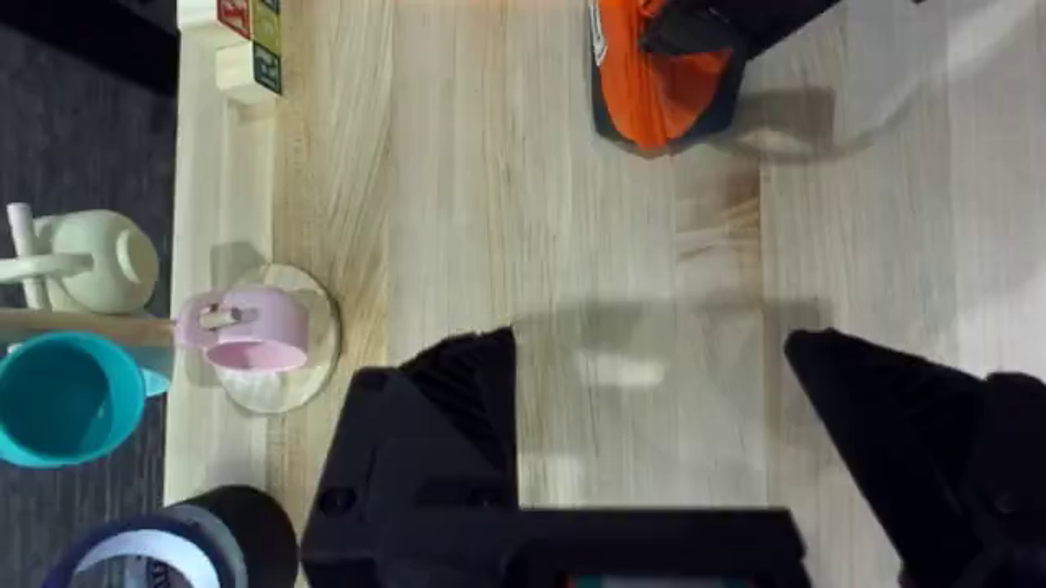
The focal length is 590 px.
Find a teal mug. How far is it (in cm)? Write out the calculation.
Position in the image: (74, 389)
Opposite edges: (82, 334), (82, 461)
Apparent size = 461 - 334 = 127 px
True size ≈ 5.5 cm
Depth = focal length · true size / apparent size = 590 · 5.5 / 127 = 25.6 cm
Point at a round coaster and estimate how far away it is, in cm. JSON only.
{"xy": [267, 392], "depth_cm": 40.2}
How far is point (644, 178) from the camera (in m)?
0.35
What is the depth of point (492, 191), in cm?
37.4
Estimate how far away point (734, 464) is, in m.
0.33
